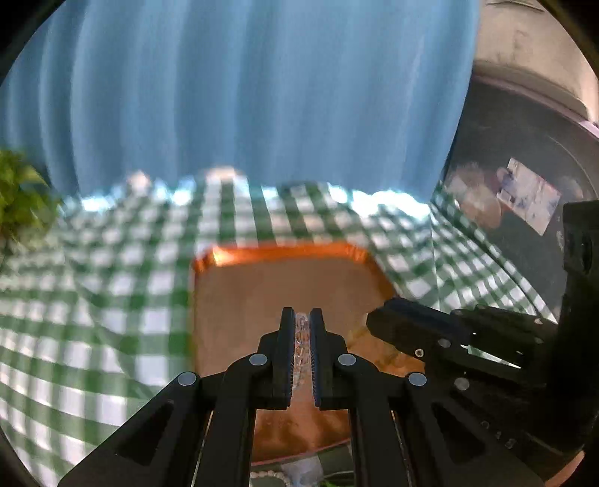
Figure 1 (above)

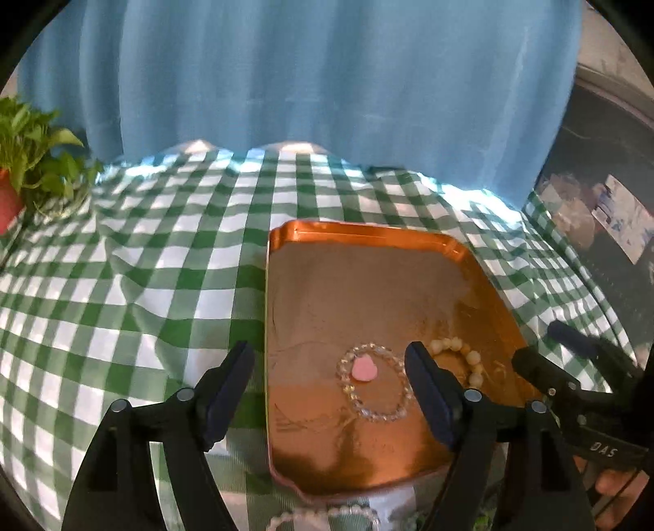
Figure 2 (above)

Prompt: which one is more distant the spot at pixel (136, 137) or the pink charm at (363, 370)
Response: spot at pixel (136, 137)

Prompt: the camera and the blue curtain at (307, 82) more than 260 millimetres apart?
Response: yes

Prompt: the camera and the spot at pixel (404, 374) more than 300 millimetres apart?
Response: no

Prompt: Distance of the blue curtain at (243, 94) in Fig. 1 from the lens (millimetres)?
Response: 348

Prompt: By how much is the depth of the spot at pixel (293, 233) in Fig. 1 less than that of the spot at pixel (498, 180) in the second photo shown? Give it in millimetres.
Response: 55

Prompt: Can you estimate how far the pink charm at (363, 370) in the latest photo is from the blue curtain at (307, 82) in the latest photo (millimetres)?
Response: 433

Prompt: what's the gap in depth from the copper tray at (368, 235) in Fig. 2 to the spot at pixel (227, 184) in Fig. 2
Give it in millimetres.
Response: 45

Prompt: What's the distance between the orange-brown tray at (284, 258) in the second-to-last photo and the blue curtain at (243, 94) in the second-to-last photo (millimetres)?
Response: 320

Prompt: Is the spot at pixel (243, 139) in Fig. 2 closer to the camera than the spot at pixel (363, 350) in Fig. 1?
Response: no

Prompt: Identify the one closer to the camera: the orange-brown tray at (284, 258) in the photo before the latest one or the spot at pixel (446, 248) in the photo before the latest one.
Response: orange-brown tray at (284, 258) in the photo before the latest one

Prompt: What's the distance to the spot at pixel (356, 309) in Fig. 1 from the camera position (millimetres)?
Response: 272

